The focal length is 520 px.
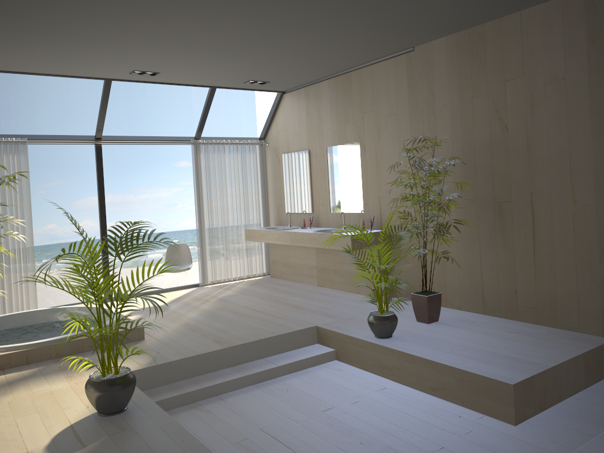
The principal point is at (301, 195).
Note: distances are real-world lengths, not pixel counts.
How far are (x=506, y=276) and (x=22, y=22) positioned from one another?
467 centimetres

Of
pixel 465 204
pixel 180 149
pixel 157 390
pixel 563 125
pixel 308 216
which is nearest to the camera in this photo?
pixel 157 390

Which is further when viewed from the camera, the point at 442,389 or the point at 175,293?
the point at 175,293

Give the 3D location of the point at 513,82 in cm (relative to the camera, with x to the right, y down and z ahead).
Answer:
(189, -100, 465)

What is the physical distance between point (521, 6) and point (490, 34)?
418mm

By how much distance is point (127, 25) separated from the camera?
171 inches

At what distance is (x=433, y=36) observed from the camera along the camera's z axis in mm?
5200

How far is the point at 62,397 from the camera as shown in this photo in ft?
11.5

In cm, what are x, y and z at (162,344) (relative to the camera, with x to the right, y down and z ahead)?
(-125, 133, 466)

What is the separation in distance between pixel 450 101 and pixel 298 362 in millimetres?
2912

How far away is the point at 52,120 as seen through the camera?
52.1ft

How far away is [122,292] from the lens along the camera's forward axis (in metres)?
16.7

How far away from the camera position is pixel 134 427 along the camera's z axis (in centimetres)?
299

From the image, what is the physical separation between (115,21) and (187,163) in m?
13.5

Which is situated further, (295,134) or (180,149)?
(180,149)

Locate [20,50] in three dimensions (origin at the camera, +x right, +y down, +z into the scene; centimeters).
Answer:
(-262, -135, 488)

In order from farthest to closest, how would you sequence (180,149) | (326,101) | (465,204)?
(180,149) → (326,101) → (465,204)

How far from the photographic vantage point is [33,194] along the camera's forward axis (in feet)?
51.0

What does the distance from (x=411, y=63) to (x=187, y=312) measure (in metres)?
3.69

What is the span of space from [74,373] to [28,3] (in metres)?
2.76

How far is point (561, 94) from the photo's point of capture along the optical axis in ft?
14.1

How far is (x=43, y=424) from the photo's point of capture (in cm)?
309
